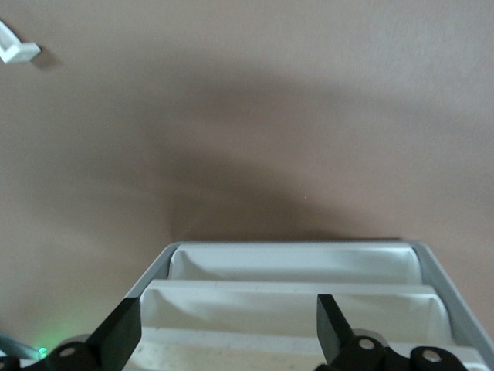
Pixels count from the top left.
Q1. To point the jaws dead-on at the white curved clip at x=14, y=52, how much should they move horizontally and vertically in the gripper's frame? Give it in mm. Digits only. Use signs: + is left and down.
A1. [212, -180]

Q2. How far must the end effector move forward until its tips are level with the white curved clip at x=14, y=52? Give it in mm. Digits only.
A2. 133

